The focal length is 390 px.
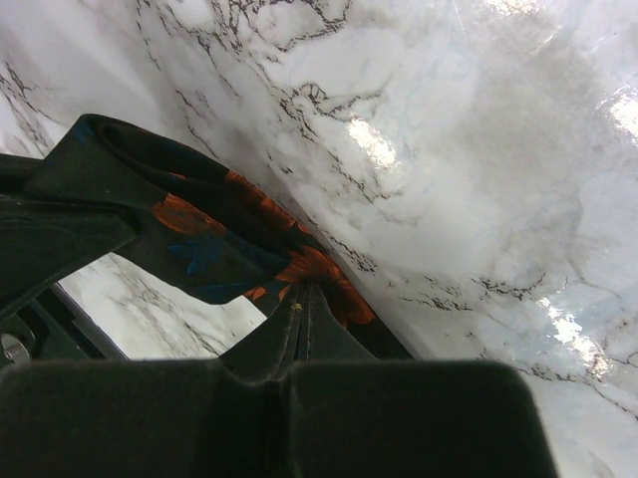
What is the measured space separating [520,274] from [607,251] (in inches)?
0.94

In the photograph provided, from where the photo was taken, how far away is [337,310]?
15.3 cm

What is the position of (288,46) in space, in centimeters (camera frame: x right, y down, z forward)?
(-1.1, -6.4, 12.7)

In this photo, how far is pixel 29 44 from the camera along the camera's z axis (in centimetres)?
17.4

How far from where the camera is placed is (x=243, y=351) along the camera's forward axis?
0.085 m

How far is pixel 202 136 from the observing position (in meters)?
0.154

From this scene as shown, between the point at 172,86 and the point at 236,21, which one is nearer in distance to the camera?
the point at 236,21

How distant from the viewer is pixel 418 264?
13.8 centimetres

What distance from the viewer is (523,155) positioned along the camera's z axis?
11.1 cm

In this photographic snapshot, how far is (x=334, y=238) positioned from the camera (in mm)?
147

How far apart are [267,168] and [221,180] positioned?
20 mm

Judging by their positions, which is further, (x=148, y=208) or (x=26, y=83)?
(x=26, y=83)

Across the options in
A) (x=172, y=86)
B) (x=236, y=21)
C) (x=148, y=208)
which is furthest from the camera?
(x=172, y=86)

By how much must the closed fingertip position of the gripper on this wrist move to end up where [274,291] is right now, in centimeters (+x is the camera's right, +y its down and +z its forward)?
(-1.2, 0.0, 0.3)

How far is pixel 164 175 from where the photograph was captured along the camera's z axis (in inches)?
4.43

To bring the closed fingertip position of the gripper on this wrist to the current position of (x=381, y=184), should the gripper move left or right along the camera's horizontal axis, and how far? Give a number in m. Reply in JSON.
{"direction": "right", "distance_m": 0.026}

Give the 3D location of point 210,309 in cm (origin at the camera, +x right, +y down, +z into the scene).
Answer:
(-5.4, 3.3, 19.1)

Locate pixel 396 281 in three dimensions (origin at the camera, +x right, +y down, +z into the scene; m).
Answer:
(0.027, 0.015, 0.144)

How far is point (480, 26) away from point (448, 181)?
0.043 meters

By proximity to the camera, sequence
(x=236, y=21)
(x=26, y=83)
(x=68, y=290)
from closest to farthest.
(x=236, y=21), (x=26, y=83), (x=68, y=290)

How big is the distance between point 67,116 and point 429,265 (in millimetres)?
177

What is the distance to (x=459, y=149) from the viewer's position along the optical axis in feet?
0.387

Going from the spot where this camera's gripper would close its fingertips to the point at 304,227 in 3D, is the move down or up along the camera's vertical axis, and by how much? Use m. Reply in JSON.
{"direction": "up", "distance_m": 0.025}

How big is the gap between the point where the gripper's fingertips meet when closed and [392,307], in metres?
0.033

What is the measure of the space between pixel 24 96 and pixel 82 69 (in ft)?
0.154

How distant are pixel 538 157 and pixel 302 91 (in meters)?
0.076

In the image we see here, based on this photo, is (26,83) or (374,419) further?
(26,83)
